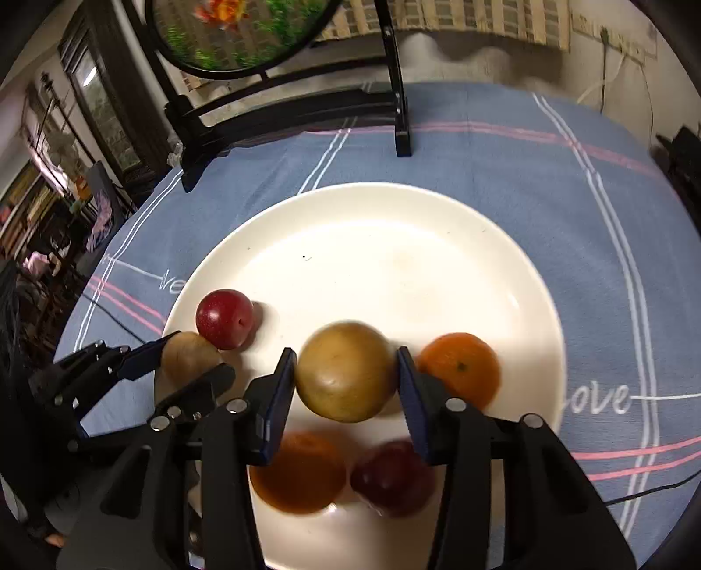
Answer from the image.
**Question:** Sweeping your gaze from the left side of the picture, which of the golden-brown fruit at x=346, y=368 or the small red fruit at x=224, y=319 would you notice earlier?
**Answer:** the small red fruit

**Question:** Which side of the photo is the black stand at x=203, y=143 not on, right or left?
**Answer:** right

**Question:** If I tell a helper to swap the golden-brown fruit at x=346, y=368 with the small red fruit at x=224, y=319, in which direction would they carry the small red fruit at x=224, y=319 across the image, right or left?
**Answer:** right

